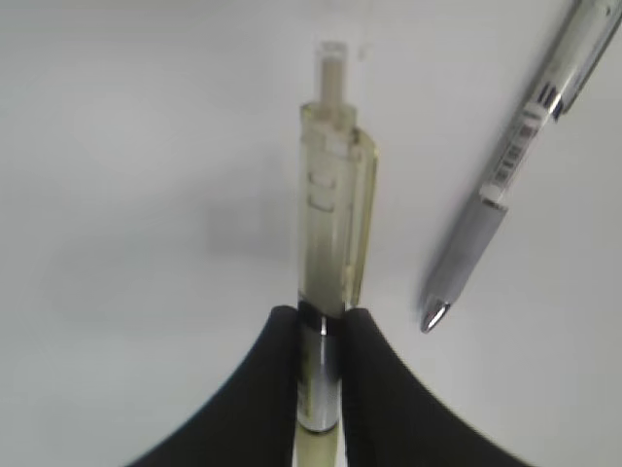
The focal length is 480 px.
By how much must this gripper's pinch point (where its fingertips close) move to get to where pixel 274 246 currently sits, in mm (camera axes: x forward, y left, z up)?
(48, 15, 22)

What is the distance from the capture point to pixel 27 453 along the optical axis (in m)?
0.190

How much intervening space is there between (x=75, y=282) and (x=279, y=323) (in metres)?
0.095

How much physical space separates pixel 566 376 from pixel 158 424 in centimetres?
16.9

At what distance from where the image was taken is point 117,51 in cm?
14.1

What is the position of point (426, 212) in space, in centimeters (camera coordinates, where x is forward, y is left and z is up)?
(17.1, -4.1, 0.2)

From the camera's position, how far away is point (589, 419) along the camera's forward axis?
0.214 metres

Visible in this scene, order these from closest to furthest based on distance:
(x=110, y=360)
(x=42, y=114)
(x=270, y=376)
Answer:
1. (x=270, y=376)
2. (x=42, y=114)
3. (x=110, y=360)

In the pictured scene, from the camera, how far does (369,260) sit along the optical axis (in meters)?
0.175

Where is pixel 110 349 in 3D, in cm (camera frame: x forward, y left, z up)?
(17.7, 7.4, -4.8)

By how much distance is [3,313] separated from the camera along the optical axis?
168 millimetres

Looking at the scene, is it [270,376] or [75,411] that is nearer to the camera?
[270,376]

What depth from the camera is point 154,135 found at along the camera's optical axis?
0.151m

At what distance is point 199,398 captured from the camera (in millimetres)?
188

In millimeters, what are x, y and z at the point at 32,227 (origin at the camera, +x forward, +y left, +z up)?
(158, 91, -3)

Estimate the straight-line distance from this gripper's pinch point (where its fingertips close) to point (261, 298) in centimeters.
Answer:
5.9

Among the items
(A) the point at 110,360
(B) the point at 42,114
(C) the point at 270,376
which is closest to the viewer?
(C) the point at 270,376

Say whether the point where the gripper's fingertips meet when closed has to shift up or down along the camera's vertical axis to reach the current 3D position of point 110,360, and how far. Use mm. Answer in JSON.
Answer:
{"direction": "down", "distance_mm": 21}

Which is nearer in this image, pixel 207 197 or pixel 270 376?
pixel 270 376

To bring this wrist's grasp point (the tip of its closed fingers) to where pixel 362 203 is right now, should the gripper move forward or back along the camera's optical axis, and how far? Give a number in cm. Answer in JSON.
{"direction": "forward", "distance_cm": 4.6}

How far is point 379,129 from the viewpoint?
158 mm

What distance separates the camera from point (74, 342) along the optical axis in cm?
17.5

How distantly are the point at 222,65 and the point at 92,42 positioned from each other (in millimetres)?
37

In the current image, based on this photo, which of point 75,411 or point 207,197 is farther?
point 75,411

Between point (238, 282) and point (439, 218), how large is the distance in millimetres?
76

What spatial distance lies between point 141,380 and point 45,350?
3.6cm

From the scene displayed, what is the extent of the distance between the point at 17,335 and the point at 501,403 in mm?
192
